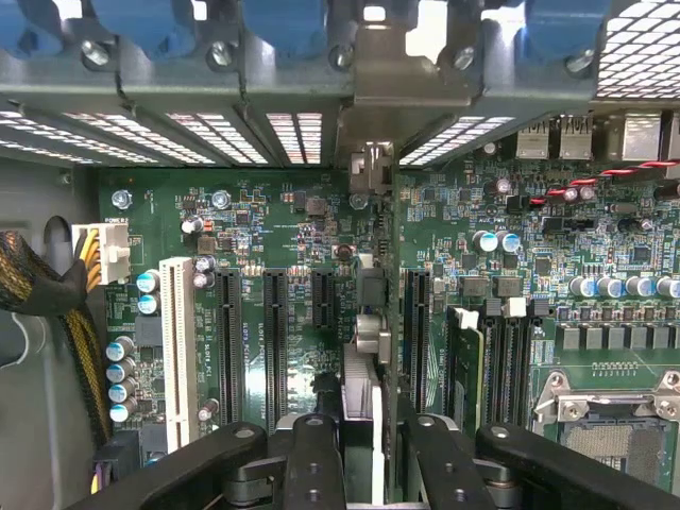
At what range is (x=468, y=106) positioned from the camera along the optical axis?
0.079 meters

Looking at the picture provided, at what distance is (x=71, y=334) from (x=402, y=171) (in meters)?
0.150

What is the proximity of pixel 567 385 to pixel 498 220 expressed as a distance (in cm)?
8.4

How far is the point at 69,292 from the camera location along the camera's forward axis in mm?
128

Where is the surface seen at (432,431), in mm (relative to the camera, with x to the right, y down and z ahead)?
(23, 42, 101)

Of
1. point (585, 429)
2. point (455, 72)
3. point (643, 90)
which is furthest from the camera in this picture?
point (585, 429)

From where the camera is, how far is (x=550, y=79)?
0.072m

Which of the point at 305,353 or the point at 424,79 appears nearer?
the point at 424,79

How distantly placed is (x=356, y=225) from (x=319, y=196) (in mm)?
21

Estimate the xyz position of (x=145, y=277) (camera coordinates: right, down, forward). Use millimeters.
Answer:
(-80, 7, 173)

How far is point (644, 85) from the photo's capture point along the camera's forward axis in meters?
0.131

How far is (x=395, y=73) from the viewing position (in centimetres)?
7.3

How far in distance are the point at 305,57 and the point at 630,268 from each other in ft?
0.615

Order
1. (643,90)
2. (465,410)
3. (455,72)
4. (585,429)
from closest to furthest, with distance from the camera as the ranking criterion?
(455,72) → (643,90) → (465,410) → (585,429)

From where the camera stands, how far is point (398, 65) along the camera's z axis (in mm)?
72

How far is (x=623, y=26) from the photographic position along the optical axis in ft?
0.297

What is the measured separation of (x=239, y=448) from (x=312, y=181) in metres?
0.116

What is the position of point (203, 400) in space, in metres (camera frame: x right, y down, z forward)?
(-0.060, 0.062, 0.185)

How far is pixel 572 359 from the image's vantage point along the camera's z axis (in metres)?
0.192

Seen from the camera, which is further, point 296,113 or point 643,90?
point 643,90

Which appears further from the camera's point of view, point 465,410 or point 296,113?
point 465,410

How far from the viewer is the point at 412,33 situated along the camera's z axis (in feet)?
0.231

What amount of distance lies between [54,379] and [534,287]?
0.665 feet
